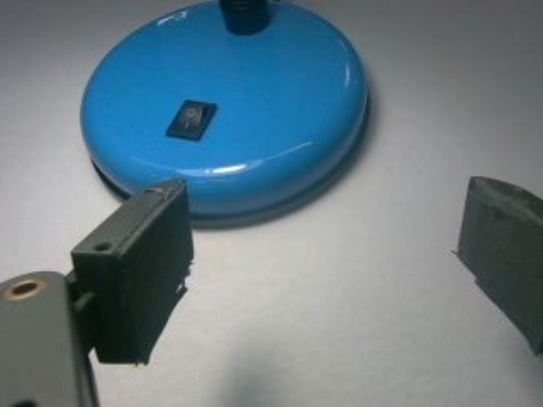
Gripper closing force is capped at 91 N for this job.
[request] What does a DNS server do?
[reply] It translates domain names into IP addresses.
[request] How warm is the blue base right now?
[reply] I can't tell its temperature from a photo.
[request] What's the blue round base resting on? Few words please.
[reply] a pale, whitish surface
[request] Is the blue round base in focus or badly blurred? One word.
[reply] Focused
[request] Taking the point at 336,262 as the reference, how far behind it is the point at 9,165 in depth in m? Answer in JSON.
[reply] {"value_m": 0.045}
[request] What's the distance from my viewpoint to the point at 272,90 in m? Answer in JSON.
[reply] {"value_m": 0.166}
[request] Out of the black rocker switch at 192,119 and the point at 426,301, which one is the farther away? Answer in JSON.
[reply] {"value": "black rocker switch at 192,119"}
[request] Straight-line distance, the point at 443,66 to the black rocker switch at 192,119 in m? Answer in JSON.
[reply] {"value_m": 0.142}
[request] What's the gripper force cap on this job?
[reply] The gripper closing force is capped at 91 N.
